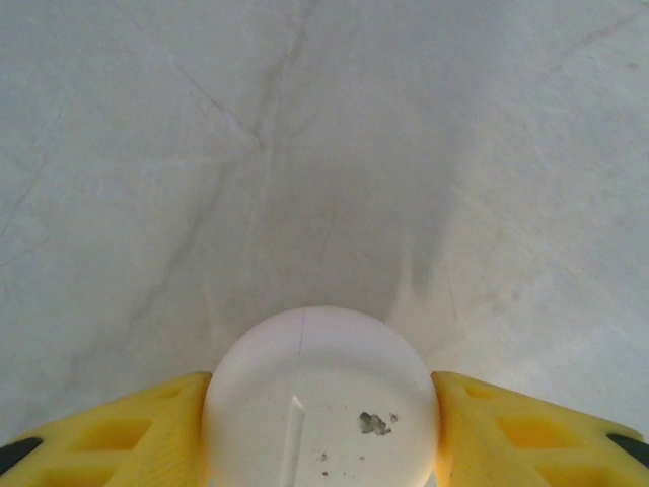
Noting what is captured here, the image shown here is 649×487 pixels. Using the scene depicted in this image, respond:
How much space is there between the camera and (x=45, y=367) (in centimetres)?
9.8

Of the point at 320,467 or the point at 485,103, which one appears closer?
the point at 320,467

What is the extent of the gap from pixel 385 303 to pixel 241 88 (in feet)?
0.204

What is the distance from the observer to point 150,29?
91mm

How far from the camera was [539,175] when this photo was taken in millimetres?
97

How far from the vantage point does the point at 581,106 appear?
95 mm

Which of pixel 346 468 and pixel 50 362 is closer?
pixel 346 468

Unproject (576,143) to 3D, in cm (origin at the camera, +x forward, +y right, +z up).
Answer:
(9.6, 6.3, 2.5)

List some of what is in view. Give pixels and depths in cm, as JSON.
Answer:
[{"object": "white oval case", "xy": [320, 402], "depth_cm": 7.0}]

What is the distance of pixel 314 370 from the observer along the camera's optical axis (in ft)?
0.232

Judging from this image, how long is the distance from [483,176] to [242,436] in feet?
0.257

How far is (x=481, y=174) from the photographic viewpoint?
9.6cm

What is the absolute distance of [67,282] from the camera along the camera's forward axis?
9.6 cm

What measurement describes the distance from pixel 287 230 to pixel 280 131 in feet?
0.077

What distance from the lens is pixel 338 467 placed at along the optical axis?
0.230 feet

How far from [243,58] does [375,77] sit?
0.102ft

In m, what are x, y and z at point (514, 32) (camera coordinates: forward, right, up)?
(0.093, 0.046, 0.050)
